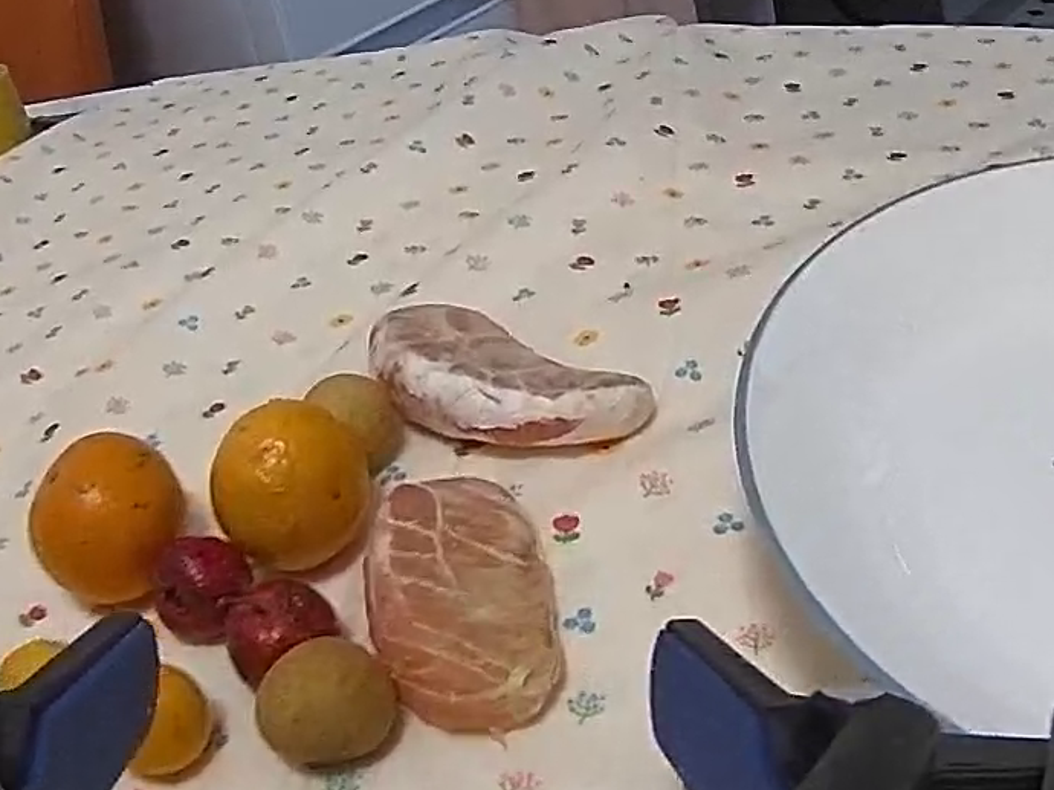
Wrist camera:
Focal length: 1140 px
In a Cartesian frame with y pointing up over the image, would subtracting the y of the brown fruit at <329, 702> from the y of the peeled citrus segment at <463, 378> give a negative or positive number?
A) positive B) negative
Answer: A
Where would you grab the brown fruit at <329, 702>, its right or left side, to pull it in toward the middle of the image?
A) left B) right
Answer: B
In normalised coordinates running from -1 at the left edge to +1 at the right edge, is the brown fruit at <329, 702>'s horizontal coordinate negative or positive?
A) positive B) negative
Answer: B
